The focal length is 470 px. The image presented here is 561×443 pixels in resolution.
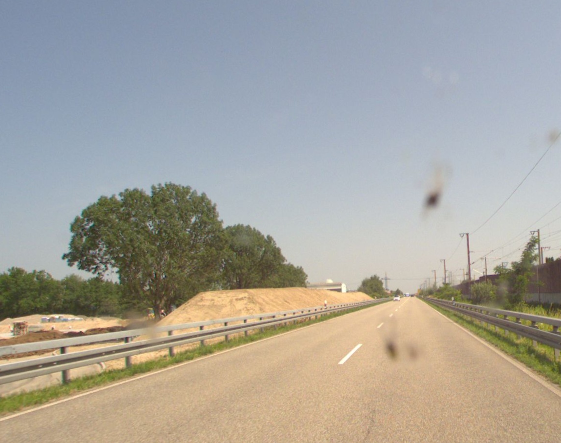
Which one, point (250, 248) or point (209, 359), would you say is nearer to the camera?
point (209, 359)

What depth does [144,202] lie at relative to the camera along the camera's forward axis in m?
40.6

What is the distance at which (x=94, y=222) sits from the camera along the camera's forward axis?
1546 inches

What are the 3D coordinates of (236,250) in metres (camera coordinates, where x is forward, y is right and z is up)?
(62.33, -4.92, -3.64)

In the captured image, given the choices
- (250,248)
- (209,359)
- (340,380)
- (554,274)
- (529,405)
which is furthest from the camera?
(250,248)

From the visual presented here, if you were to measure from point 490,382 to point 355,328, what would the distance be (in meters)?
14.2

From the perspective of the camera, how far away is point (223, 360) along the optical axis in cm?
1228

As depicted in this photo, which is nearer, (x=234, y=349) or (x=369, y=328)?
(x=234, y=349)

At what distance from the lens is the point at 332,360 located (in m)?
10.8

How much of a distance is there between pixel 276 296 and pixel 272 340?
67.6 ft

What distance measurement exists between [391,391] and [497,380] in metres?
1.98

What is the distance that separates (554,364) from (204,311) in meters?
27.4

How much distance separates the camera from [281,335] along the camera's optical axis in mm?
19672

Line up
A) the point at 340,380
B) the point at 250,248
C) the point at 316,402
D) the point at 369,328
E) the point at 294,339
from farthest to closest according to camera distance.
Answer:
the point at 250,248
the point at 369,328
the point at 294,339
the point at 340,380
the point at 316,402

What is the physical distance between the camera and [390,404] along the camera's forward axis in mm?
6100

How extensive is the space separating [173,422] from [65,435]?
1133 millimetres

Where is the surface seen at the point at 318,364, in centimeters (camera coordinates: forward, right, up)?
(1037, 84, -312)

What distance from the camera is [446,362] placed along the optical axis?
9.67 m

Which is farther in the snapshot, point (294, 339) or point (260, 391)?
point (294, 339)

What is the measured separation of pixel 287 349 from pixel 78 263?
100 ft

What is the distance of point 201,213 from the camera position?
1659 inches

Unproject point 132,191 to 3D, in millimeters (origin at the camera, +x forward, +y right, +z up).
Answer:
(41421, -10774, 1996)

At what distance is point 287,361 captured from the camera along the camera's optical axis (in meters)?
11.3
